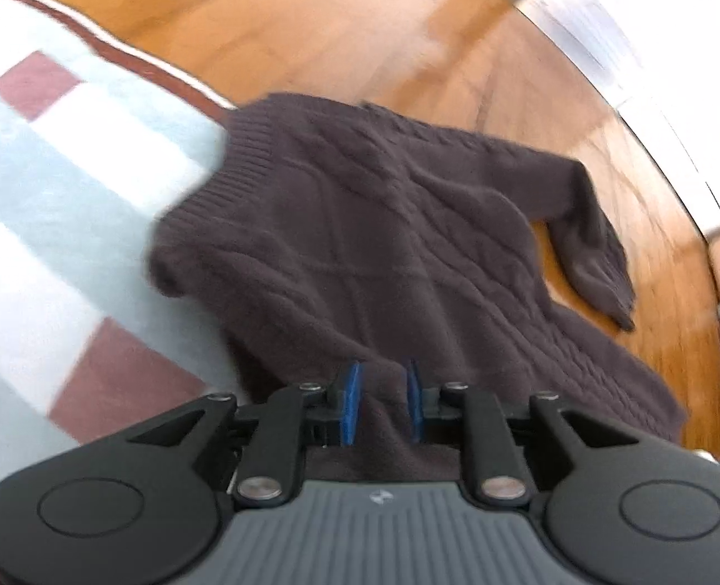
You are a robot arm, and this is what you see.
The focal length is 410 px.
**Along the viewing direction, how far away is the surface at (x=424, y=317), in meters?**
around 0.276m

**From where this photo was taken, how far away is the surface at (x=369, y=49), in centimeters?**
around 41.9cm

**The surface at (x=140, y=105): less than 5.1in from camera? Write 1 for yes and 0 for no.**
0

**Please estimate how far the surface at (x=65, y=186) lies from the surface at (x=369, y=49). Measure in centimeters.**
around 35.9cm

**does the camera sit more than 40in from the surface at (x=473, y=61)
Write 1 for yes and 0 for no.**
0

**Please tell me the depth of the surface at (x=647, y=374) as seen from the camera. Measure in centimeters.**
around 47.1cm

